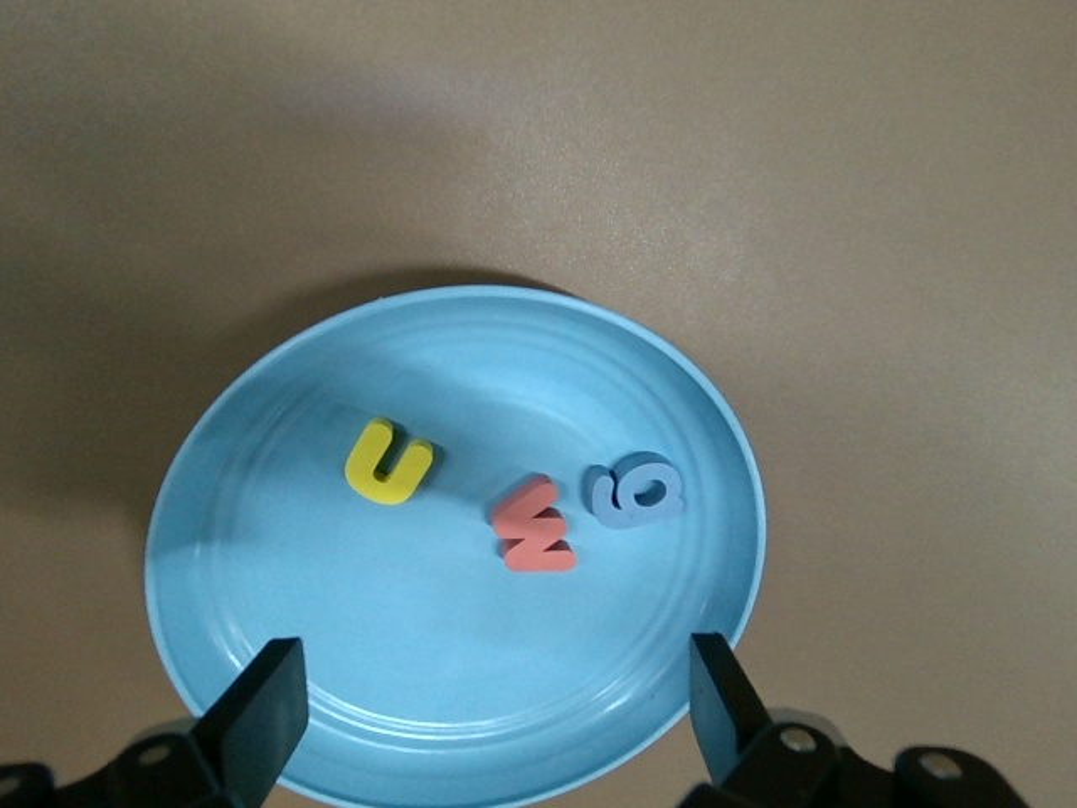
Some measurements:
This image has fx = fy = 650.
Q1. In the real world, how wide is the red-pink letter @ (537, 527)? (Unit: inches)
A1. ~1 inch.

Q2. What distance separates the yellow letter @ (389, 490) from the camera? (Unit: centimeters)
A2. ~20 centimeters.

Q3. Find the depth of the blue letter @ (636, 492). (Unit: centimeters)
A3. ~23 centimeters.

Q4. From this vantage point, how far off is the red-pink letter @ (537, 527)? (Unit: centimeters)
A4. ~22 centimeters.

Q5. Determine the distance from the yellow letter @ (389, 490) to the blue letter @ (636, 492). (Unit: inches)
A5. ~3 inches.

